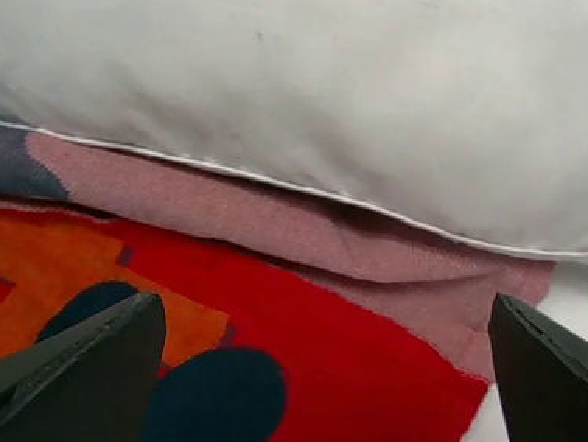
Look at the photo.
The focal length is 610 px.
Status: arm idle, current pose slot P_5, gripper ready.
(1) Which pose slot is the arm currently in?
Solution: P_5
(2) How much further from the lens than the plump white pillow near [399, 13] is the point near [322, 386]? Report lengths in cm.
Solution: Compared with the plump white pillow near [399, 13], the point near [322, 386] is farther from the lens by 13 cm.
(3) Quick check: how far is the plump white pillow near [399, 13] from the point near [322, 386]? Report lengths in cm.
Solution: The point near [322, 386] lies at a distance from the plump white pillow near [399, 13] of about 21 cm.
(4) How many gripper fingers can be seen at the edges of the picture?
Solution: Two
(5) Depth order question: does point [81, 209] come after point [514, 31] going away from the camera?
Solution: yes
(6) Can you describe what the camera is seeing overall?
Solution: A plump white item with thin piped edging, like a pillow, fills the top of the view. Below it lies folded fabric, with a dusty pink side showing along the fold and a bright red side with orange and dark shapes. Dark gripper fingers show at the lower left and lower right, and a white surface is visible at the right.
